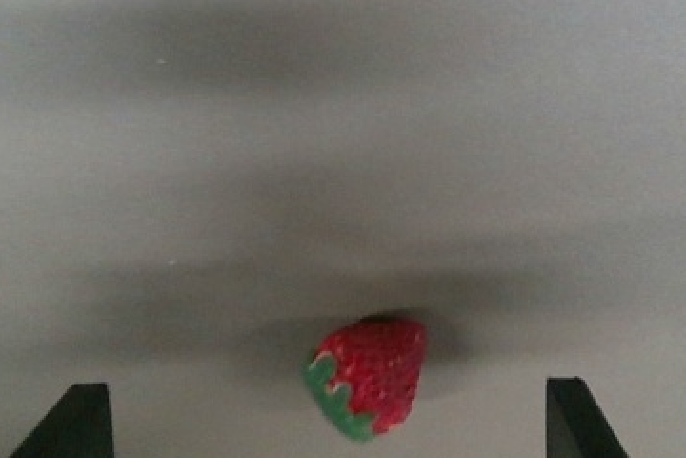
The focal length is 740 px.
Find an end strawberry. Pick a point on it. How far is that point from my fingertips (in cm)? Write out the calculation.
Where the fingertips would meet: pixel (331, 388), depth ≈ 16.4 cm
End strawberry: pixel (370, 378), depth ≈ 20.3 cm
Forward = object depth - fingertip depth = 20.3 - 16.4 = 3.9 cm
Right of the fingertips ≈ 0.8 cm
Down from the fingertips ≈ 1.2 cm
Total distance = sqrt(forward^2 + right^2 + down^2) = sqrt(3.9^2 + 0.8^2 + 1.2^2) = 4.2 cm
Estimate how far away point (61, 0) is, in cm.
20.2
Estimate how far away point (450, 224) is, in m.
0.216
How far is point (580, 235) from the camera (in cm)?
21.6
